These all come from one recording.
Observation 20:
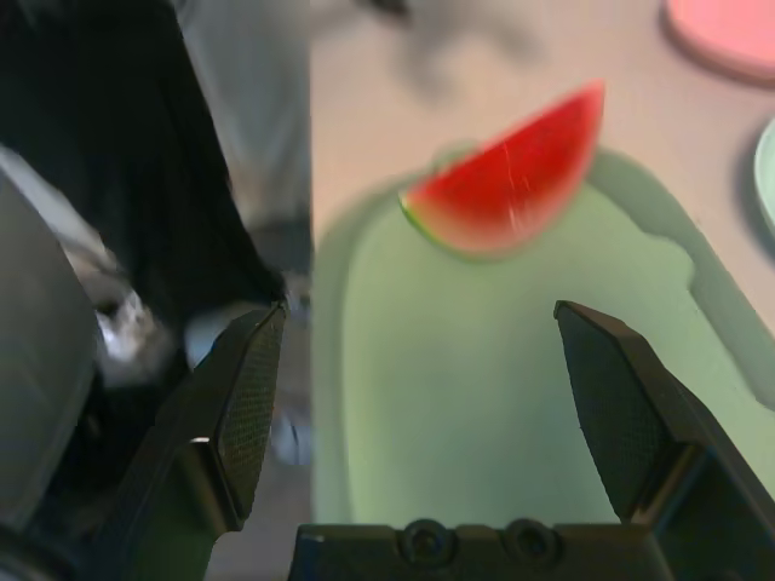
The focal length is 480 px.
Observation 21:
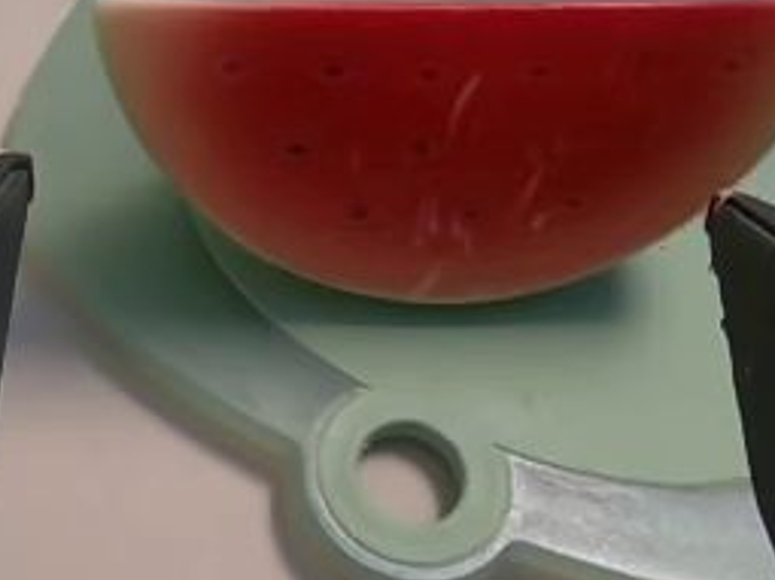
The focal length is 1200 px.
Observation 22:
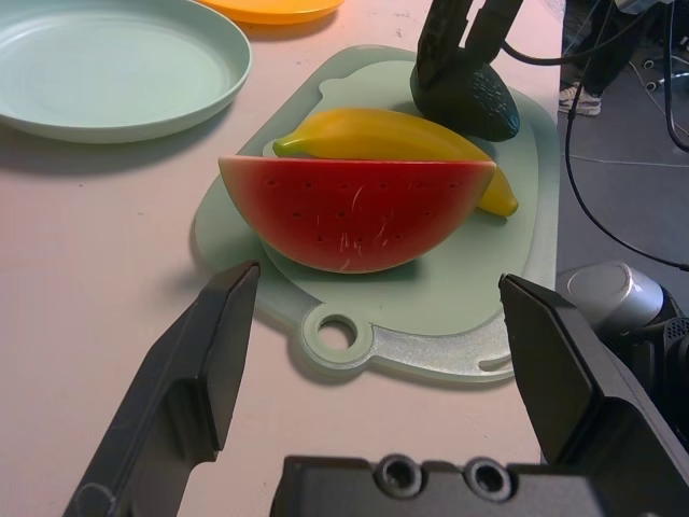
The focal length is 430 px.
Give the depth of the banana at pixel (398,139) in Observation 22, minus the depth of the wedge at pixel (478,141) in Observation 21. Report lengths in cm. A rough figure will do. 8 cm
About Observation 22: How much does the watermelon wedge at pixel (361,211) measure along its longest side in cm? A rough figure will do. roughly 11 cm
